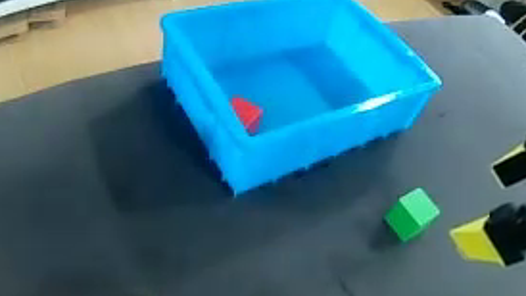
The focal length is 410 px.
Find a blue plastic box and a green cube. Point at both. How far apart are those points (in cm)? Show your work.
Blue plastic box: pixel (310, 133), depth ~ 30.5 cm
Green cube: pixel (411, 214), depth ~ 32.2 cm
Difference in the image plane ~ 10.5 cm
Depth difference = 32.2 - 30.5 = 1.7 cm
Distance = sqrt(difference in the image plane**2 + depth difference**2) = sqrt(10.5**2 + 1.7**2) = 10.6 cm
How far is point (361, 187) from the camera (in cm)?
36.3
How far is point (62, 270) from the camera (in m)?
0.24
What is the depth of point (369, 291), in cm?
29.9
